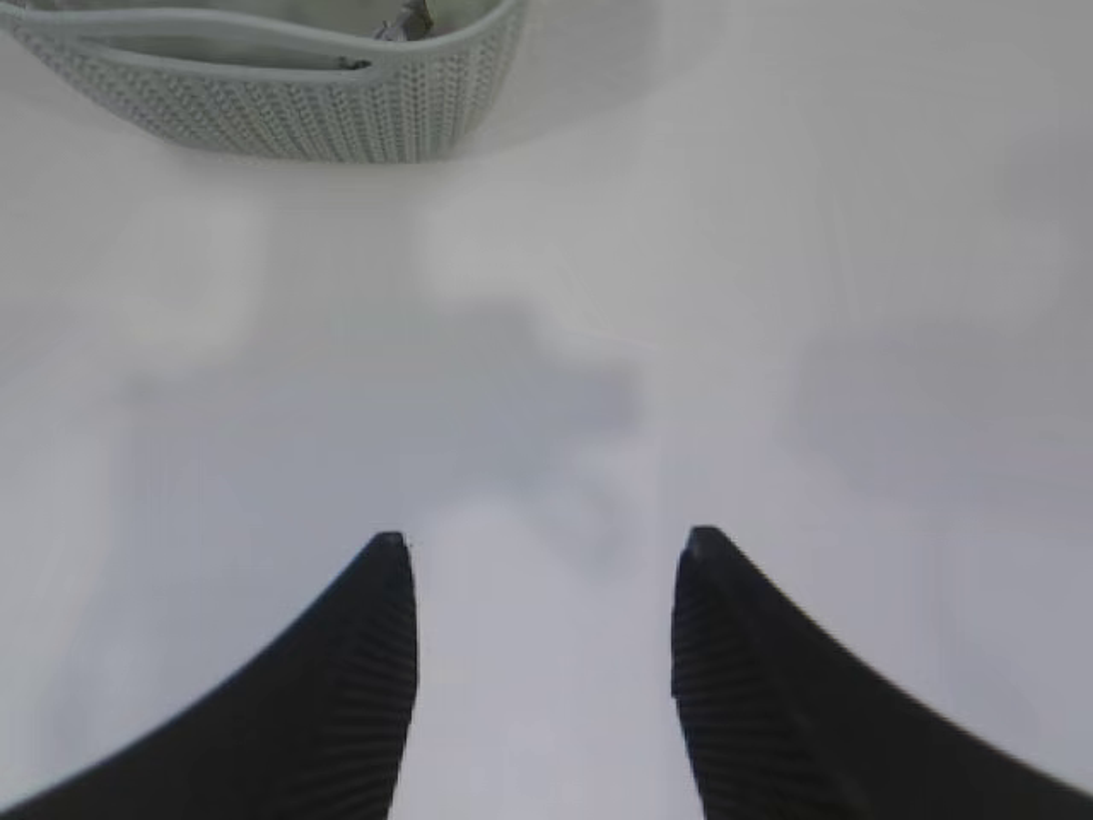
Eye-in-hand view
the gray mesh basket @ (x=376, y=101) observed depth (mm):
230
